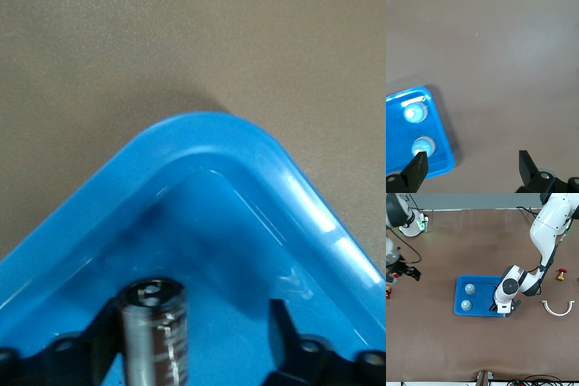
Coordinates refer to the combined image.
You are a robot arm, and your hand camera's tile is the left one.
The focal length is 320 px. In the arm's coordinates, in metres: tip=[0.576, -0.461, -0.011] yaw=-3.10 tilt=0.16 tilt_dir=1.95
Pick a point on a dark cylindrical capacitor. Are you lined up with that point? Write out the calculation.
Dark cylindrical capacitor: pixel (154, 343)
Spot straight below the gripper: (196, 322)
Gap right in the picture: about -0.015 m
Gap up in the picture: about 0.016 m, after correcting for the viewing angle (in raw pixels, the point is below the landing spot)
Picture right, in the arm's axes = (cos(yaw), sin(yaw)) = (cos(-3.10), sin(-3.10)) = (-0.999, -0.042)
Picture up, in the arm's axes = (-sin(yaw), cos(yaw)) = (0.042, -0.999)
Move = gap right * picture right + gap up * picture up = -0.015 * (-0.999, -0.042) + 0.016 * (0.042, -0.999) = (0.016, -0.015) m
Target = tip + move = (0.576, -0.461) + (0.016, -0.015) = (0.592, -0.476) m
Length of the move = sqrt(0.016^2 + (-0.015)^2) = 0.022 m
Lined up (within 0.02 m)? 0.022 >= 0.02, so no
